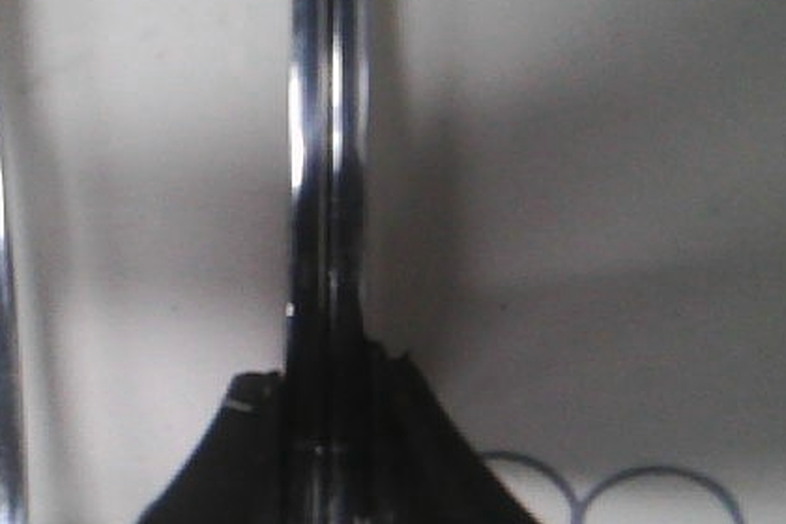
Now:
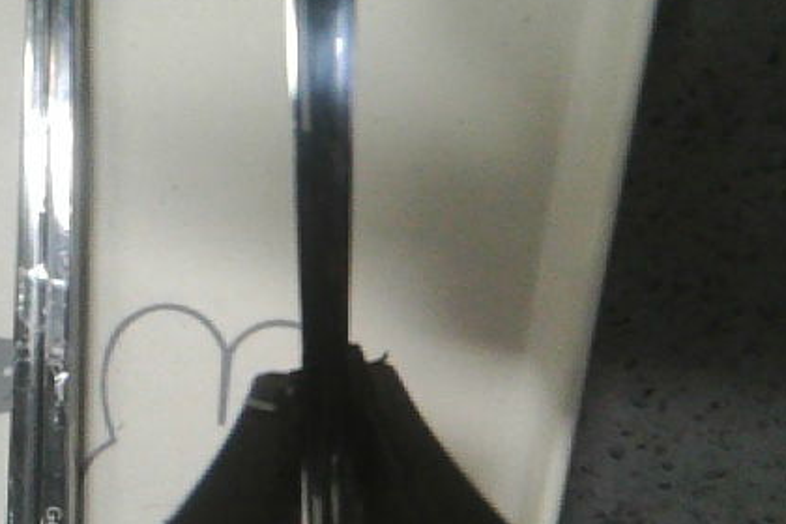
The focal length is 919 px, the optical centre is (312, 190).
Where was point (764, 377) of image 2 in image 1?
out of view
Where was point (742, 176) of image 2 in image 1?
out of view
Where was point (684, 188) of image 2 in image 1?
out of view
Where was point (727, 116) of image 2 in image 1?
out of view
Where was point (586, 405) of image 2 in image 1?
out of view
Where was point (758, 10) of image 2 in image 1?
out of view
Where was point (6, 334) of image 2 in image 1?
hidden
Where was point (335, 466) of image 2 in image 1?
on the gripper
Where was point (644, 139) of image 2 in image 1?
out of view
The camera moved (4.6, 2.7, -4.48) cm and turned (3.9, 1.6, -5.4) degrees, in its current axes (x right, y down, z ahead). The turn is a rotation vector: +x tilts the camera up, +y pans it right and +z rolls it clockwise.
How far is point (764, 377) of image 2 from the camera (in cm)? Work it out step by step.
In image 1: out of view, so can't triangulate
Depth: about 16.1 cm
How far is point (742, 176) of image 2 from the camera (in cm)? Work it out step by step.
In image 1: out of view, so can't triangulate
Depth: about 15.3 cm
